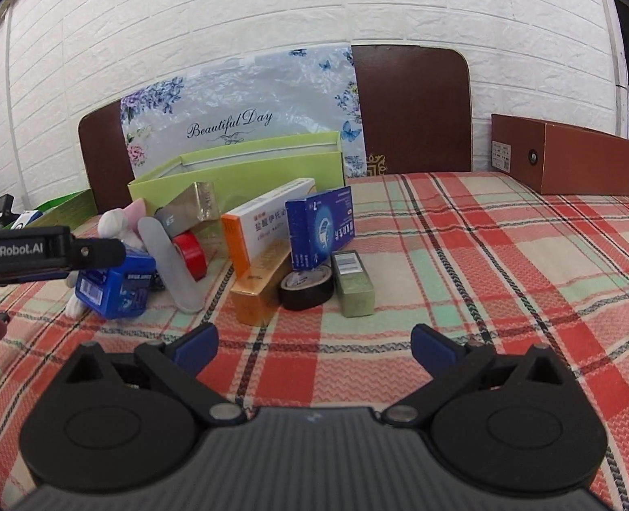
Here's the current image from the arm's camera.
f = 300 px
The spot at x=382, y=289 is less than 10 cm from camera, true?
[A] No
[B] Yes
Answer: [A]
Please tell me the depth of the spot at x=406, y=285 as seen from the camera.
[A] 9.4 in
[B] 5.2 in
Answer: [A]
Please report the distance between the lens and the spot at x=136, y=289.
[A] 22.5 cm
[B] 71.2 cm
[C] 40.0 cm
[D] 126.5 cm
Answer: [A]
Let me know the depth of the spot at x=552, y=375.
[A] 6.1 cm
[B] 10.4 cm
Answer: [A]
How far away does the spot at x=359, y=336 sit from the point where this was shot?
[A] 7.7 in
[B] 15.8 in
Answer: [A]
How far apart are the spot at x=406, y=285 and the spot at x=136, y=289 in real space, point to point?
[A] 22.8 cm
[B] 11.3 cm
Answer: [A]
